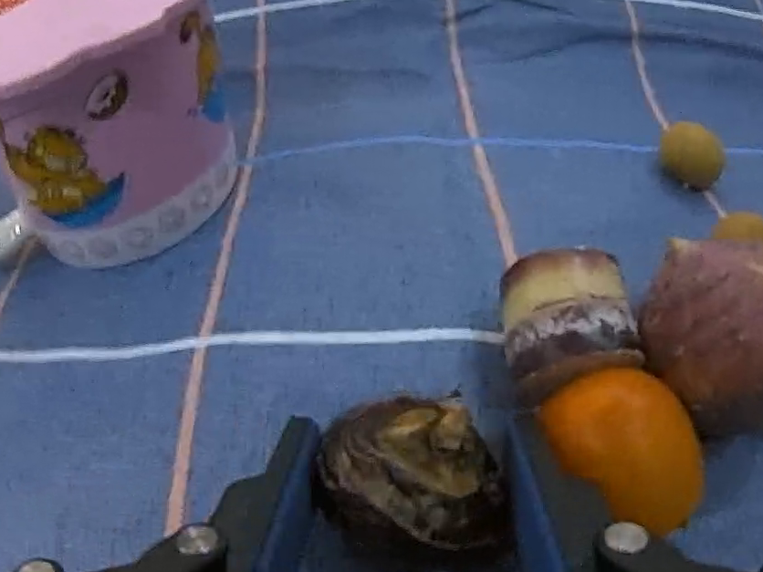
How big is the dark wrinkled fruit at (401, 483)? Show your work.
True span ≈ 3.5 cm
Edges: (321, 499), (499, 464)
Span in pixels = sqrt((499 - 321)^2 + (499 - 464)^2) = 181 px
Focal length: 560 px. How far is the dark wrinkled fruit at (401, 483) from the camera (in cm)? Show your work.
Distance = focal length * true span / span in pixels = 560 * 3.5 / 181 = 10.8 cm
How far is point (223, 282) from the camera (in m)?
0.165
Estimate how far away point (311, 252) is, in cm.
17.3
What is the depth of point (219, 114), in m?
0.177
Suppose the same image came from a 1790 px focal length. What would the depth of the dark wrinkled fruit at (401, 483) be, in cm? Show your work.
Distance = focal length * true span / span in pixels = 1790 * 3.5 / 181 = 34.6 cm
